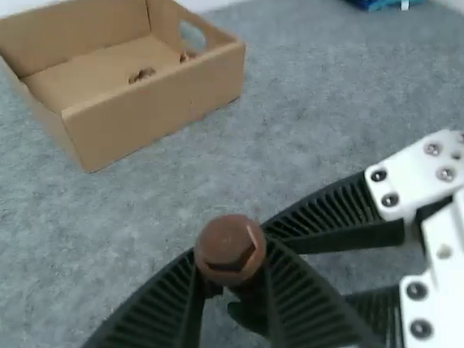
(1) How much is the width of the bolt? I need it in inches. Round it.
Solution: About 1 in.
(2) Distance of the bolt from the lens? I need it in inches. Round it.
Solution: About 5 in.
